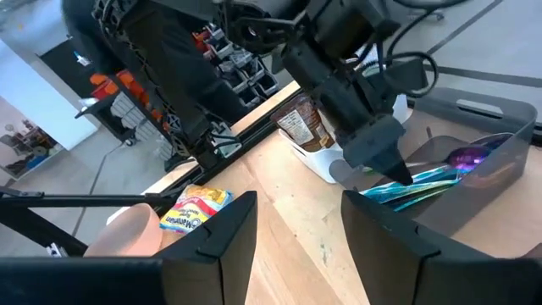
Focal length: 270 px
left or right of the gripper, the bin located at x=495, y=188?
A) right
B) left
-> A
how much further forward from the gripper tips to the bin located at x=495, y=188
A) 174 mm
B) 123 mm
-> A
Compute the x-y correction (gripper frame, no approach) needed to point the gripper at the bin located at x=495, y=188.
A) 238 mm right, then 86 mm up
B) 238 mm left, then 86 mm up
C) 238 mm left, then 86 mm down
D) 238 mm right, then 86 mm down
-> D
